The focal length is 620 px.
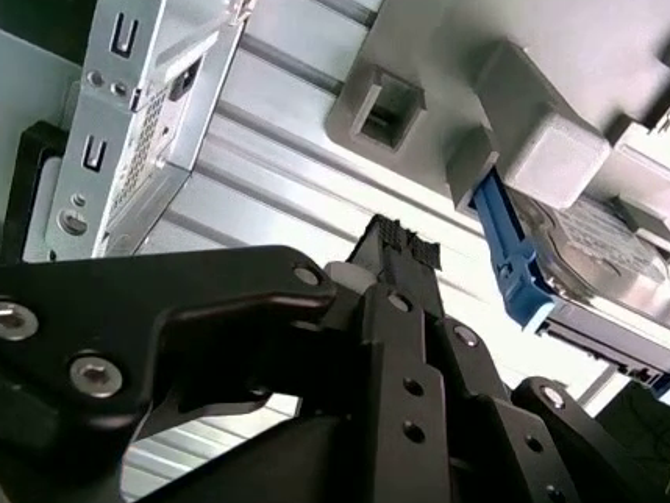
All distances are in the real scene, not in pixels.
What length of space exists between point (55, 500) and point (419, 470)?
4.2 centimetres

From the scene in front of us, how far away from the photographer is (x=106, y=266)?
9.1cm

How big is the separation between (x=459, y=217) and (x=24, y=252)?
25.1 centimetres

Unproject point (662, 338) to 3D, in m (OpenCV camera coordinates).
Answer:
(0.129, 0.034, 0.236)

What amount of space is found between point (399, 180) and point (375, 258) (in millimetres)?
232

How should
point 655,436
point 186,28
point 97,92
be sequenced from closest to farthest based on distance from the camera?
point 97,92
point 186,28
point 655,436

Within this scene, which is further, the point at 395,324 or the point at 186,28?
the point at 186,28

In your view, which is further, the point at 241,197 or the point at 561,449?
the point at 241,197

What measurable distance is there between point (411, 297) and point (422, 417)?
0.143 ft

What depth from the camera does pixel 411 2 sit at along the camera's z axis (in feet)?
1.059

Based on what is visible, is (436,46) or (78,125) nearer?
(78,125)

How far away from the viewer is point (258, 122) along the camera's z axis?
1.192ft

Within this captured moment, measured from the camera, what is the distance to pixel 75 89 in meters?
0.199

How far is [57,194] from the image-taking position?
20.0 cm

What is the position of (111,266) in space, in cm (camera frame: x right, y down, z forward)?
(-3.3, 0.2, 9.2)

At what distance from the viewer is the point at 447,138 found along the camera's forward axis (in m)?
0.355

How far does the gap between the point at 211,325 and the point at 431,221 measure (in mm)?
303

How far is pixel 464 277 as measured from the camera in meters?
0.404

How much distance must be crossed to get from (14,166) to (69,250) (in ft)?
0.102

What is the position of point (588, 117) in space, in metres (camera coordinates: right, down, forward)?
(0.139, -0.073, 0.341)

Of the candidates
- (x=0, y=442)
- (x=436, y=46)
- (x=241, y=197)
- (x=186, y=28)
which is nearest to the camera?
(x=0, y=442)

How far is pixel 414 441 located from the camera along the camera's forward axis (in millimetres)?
84

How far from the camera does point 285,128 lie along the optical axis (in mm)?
364
